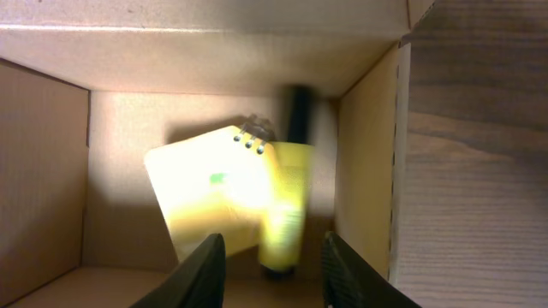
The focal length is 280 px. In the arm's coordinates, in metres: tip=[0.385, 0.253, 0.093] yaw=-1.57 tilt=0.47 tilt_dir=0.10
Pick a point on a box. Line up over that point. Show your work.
Box: at (132, 74)
Going straight down, the gripper lands at: (278, 212)
Offset right in the image ≈ -0.084 m
Offset up in the image ≈ 0.083 m
Image right, in the arm's axes = (cos(yaw), sin(yaw)) = (cos(-1.57), sin(-1.57)) = (0.001, -1.000)
Image up, in the arm's axes = (-sin(yaw), cos(yaw)) = (1.000, 0.001)
Move = offset right * image right + offset up * image up = -0.084 * (0.001, -1.000) + 0.083 * (1.000, 0.001) = (0.083, 0.084) m
Goal = tip + move = (0.385, 0.253) + (0.083, 0.084) = (0.468, 0.337) m
Distance to move = sqrt(0.083^2 + 0.084^2) = 0.118 m
Lined up already (within 0.02 m)? 0.118 >= 0.02, so no
